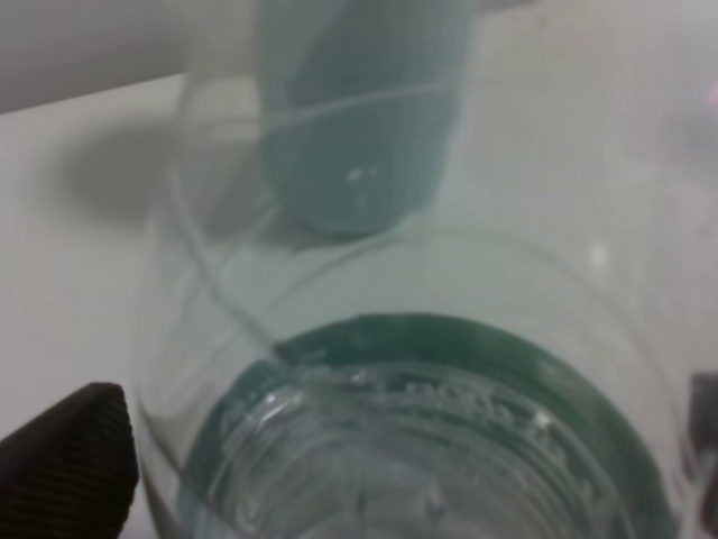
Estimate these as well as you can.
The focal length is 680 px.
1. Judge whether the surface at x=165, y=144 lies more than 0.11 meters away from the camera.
yes
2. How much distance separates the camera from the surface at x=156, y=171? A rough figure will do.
about 0.24 meters
